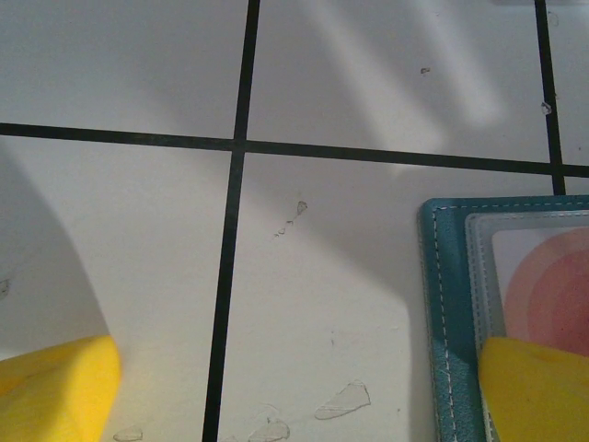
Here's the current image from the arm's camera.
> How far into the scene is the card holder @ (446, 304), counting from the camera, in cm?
In camera coordinates, the card holder @ (446, 304) has a depth of 10.0 cm.
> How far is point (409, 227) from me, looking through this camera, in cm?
Point (409, 227) is at a depth of 10.7 cm.
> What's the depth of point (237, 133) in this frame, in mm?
Point (237, 133) is at a depth of 112 mm.
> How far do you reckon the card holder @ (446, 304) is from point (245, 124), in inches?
Between the card holder @ (446, 304) and point (245, 124), the distance is 3.1 in.
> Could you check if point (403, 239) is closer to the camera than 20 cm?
yep
